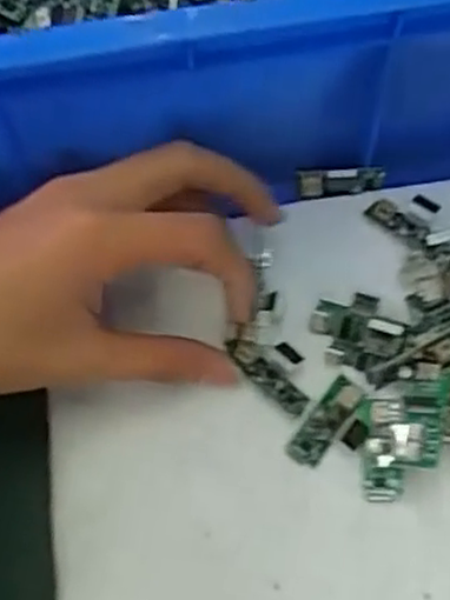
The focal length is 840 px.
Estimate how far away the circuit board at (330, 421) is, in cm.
32.9
